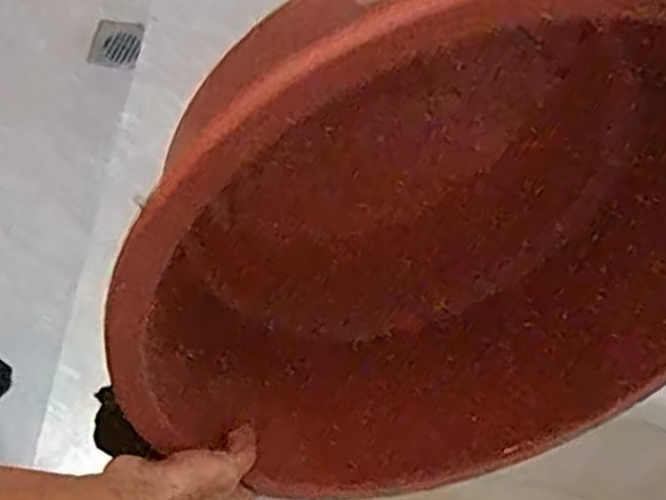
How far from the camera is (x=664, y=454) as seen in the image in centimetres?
76.1

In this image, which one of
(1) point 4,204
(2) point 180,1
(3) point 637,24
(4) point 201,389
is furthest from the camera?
(2) point 180,1

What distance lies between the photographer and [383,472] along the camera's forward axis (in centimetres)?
55.0

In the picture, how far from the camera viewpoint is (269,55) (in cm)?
41.5

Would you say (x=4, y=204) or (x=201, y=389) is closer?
(x=201, y=389)

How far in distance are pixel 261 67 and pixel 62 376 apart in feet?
2.302

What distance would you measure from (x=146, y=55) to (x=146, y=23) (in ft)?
0.171

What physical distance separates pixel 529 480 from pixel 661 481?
11.5 cm

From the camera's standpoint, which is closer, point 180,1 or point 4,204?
point 4,204

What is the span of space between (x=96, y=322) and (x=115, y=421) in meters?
0.572

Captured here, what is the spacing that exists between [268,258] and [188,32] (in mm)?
1030

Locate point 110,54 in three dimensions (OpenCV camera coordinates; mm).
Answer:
(-385, -337, 1409)

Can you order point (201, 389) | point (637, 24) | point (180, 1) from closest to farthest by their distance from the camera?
point (637, 24)
point (201, 389)
point (180, 1)

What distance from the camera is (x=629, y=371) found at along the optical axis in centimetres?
53.9

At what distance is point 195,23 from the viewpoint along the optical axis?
140.0cm

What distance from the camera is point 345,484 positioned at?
0.546 metres

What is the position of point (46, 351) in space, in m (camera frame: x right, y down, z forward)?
(-0.412, 0.145, 1.140)

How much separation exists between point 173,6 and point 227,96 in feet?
3.467

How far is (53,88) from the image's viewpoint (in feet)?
4.581

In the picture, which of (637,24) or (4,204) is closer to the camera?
(637,24)

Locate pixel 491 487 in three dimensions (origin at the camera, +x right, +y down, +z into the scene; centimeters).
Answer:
(14.9, 22.4, 76.9)

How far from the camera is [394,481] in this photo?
1.832 ft

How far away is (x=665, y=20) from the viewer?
1.122 ft
